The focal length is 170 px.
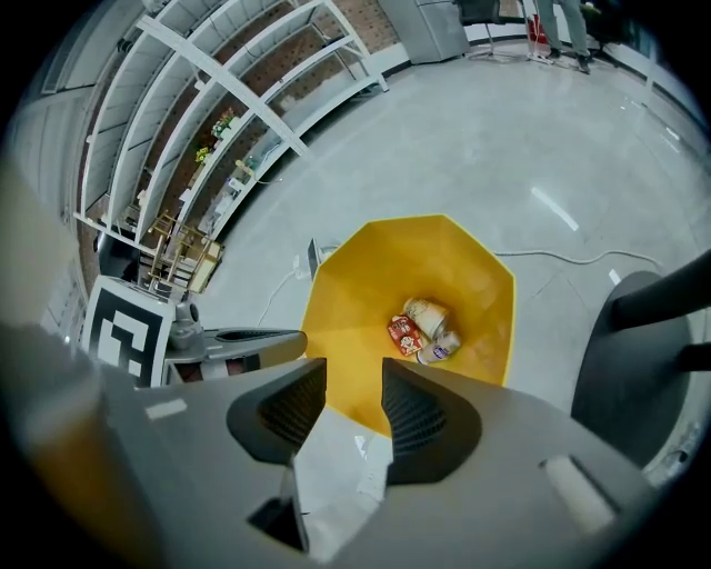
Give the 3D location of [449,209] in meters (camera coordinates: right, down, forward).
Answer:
(0.287, -0.217, 0.462)

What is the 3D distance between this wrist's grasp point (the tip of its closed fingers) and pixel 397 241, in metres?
0.189

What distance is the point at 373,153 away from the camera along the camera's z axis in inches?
29.19

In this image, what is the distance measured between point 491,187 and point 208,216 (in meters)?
2.843

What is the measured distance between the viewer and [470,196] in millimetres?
435

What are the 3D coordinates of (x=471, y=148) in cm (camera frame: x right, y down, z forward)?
(44.0, -50.3, 47.2)

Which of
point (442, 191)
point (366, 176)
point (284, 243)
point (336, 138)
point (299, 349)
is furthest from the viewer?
point (336, 138)

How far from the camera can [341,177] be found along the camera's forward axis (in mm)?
807

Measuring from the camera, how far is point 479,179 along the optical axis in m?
0.431

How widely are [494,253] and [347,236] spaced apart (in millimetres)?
498

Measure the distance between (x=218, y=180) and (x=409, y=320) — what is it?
251.6 cm

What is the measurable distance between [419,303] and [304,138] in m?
2.029

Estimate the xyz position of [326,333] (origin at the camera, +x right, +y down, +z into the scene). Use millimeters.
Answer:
(-50, 88, 261)

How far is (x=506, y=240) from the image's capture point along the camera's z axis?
0.353 m

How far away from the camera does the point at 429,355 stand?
1.111 ft

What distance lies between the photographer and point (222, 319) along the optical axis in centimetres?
105.1

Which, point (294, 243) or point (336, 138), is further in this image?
point (336, 138)

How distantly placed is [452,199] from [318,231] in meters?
0.563

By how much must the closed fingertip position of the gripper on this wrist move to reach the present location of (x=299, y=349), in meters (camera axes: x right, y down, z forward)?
(-0.059, 0.028, 0.073)

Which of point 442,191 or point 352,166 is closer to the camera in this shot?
point 442,191

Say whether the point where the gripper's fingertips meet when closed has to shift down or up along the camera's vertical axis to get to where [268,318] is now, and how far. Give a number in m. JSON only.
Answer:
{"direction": "down", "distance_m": 0.136}

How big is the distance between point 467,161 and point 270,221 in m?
1.180

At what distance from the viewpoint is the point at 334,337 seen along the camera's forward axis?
273mm

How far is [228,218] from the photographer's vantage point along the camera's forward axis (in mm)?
1459

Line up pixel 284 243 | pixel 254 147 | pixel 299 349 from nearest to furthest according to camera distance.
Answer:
1. pixel 299 349
2. pixel 284 243
3. pixel 254 147

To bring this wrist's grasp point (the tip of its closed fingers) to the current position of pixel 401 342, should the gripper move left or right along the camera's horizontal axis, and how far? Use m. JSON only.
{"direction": "right", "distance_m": 0.113}

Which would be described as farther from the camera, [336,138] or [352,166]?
[336,138]
